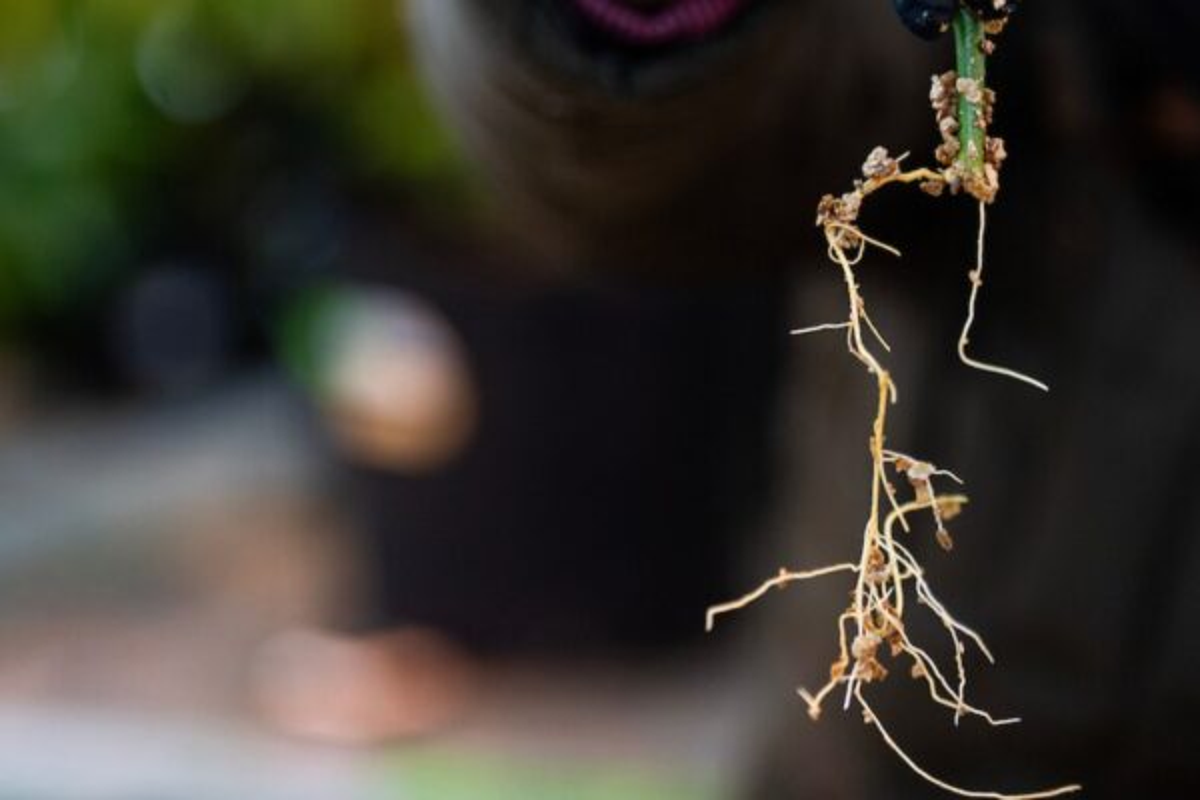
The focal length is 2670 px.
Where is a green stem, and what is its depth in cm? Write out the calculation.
Location: (967, 107)
Endpoints: (969, 11), (973, 181)
Size in pixels = sqrt((973 - 969)^2 + (181 - 11)^2) = 170 px
Real size ≈ 2.2 cm
Depth = focal length * real size / size in pixels = 2670 * 2.2 / 170 = 34.6 cm
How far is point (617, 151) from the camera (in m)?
0.477
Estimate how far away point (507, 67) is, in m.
0.456
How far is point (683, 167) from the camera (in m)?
0.490
